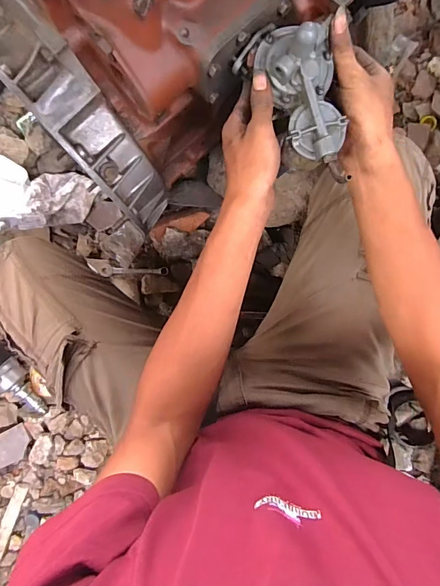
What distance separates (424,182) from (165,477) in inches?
19.31

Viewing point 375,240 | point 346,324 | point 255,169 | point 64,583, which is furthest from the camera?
point 346,324

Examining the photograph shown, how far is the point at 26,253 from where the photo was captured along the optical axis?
557 mm

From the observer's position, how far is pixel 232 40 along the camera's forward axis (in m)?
0.376

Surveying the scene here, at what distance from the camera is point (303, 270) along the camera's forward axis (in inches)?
21.40

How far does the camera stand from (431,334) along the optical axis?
369mm

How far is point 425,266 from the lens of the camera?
1.230ft

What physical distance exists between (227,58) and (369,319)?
1.116 feet

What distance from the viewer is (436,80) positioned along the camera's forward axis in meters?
0.759

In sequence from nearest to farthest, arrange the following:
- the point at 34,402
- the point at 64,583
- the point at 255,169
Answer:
the point at 64,583
the point at 255,169
the point at 34,402

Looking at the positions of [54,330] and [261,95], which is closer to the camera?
[261,95]

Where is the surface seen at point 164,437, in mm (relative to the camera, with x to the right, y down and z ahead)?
(-51, 133, 359)

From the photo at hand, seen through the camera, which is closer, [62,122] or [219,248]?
[219,248]

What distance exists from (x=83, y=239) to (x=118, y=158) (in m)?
0.382

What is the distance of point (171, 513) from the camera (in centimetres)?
28.0

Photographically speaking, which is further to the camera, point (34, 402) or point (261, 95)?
point (34, 402)

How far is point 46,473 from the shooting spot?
782 millimetres

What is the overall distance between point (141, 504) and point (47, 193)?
66.2 centimetres

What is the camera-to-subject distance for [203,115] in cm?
57.6

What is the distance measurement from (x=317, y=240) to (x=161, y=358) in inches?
11.05

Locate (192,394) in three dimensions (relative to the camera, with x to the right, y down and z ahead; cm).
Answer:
(-2.7, 10.0, 38.3)

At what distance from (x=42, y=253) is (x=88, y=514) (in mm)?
401

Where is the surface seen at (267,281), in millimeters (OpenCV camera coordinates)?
(97, -25, 804)
